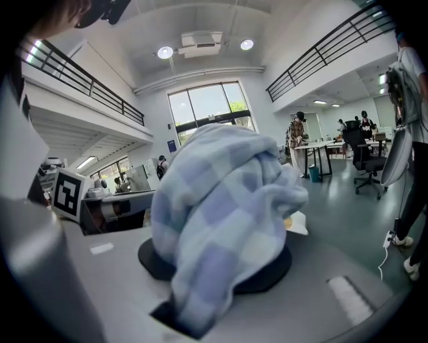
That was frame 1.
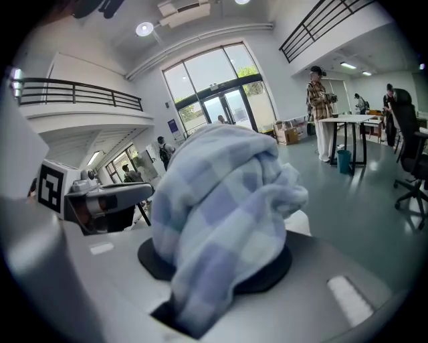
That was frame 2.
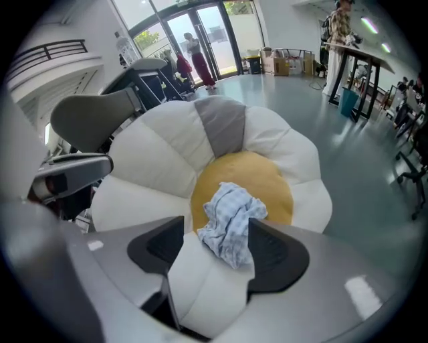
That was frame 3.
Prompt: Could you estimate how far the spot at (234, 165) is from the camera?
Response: 0.36 m

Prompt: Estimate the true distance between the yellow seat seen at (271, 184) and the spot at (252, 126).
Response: 0.27 m

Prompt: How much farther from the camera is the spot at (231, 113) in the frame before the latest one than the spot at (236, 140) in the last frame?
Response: 2.81 m

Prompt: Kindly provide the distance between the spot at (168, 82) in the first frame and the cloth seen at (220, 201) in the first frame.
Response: 4.95 m

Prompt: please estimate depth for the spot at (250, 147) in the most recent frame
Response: 0.40 m

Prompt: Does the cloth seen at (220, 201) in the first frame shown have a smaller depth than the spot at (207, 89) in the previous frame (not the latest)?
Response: yes

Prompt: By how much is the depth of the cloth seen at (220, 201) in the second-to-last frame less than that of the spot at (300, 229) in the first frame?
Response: 0.56 m

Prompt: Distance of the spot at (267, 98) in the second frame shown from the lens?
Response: 2.98 m

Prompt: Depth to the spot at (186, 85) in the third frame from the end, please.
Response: 3.41 m

